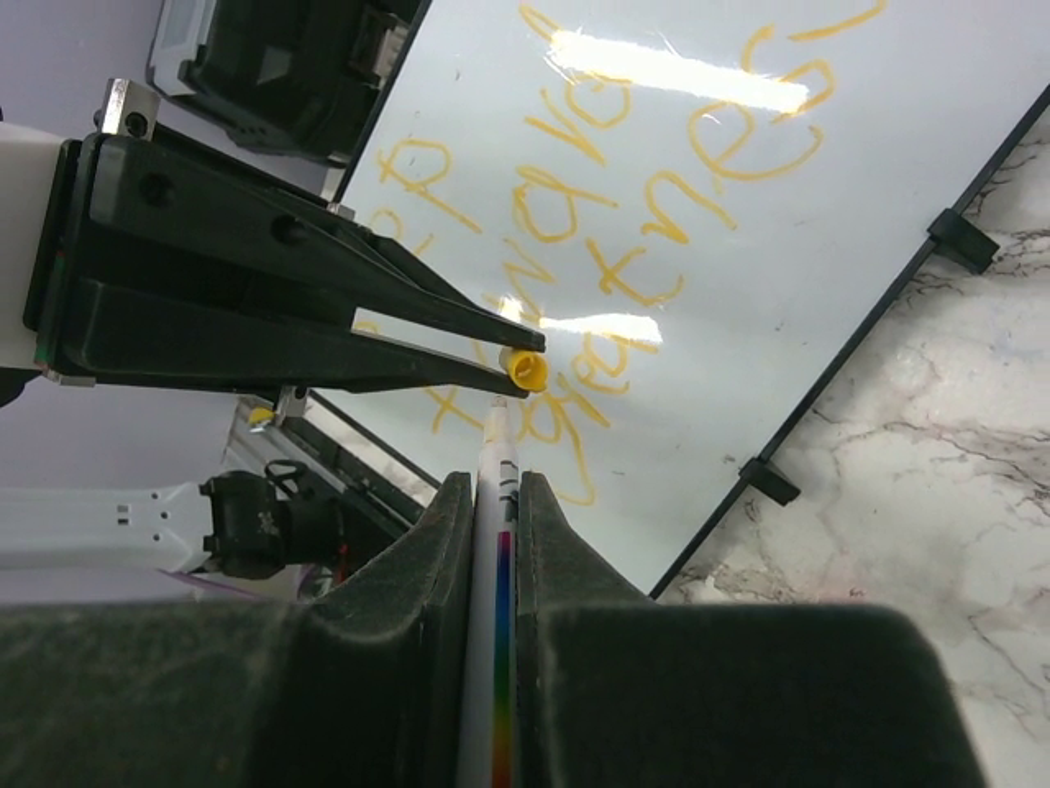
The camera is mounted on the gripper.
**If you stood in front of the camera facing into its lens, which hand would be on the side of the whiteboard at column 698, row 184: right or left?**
Left.

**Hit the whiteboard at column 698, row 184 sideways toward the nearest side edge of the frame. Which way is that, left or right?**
Right.

